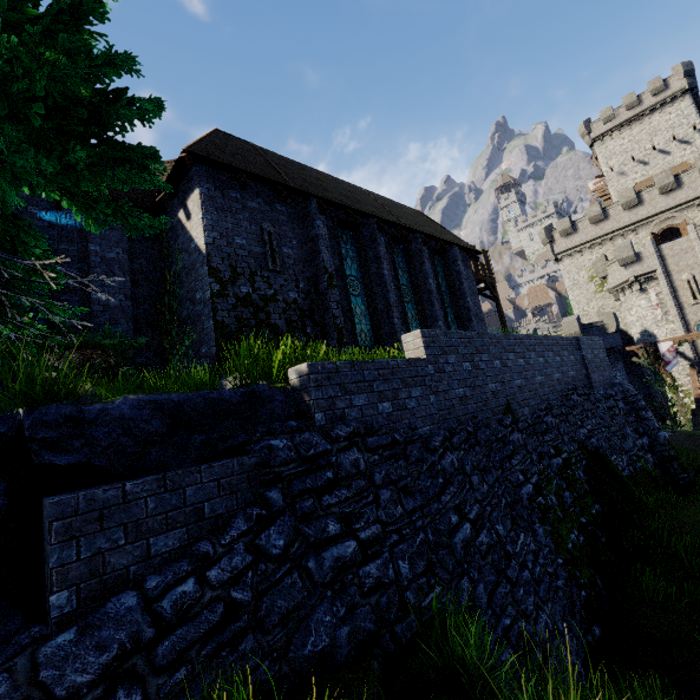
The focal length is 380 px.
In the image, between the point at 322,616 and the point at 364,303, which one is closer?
the point at 322,616

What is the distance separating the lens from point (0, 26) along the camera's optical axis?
13.9ft

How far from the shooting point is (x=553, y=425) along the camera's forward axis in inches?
423

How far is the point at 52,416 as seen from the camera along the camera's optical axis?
3.72 meters

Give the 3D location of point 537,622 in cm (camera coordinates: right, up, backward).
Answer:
(319, -463, -660)

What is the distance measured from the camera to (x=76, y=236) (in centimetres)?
1067

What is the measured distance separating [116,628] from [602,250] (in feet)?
160

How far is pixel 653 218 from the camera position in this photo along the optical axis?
121ft

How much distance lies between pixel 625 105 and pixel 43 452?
64.9 meters

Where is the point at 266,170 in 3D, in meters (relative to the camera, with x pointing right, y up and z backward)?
(-2.75, 5.88, -12.14)

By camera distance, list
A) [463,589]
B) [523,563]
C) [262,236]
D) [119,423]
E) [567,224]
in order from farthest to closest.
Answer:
[567,224]
[262,236]
[523,563]
[463,589]
[119,423]

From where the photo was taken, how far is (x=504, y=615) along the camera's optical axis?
20.6ft

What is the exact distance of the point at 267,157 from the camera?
1341 cm

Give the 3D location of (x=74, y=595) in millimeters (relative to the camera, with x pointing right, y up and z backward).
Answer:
(-2351, -2088, -3262)

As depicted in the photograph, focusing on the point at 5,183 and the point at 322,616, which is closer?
the point at 5,183

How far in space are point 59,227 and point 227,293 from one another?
5.23 meters

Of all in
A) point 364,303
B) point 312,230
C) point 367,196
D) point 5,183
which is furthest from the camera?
point 367,196

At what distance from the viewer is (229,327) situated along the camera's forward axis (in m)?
9.92

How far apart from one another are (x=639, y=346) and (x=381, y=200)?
22.7m

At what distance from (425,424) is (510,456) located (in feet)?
9.66

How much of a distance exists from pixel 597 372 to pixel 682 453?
5.73 meters

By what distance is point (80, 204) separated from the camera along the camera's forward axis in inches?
179
